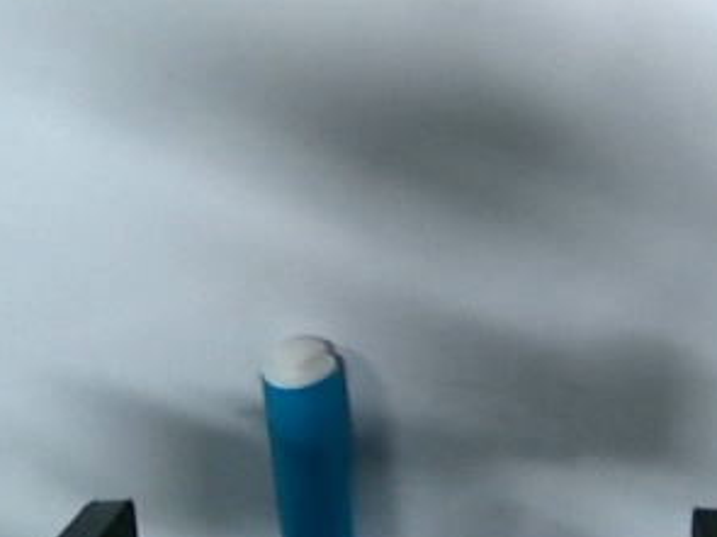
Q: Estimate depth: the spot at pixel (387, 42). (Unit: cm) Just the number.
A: 18.5
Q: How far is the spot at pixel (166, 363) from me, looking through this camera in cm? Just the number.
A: 21.3
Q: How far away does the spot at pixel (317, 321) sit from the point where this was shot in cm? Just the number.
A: 20.5
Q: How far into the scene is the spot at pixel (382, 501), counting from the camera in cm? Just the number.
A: 21.7
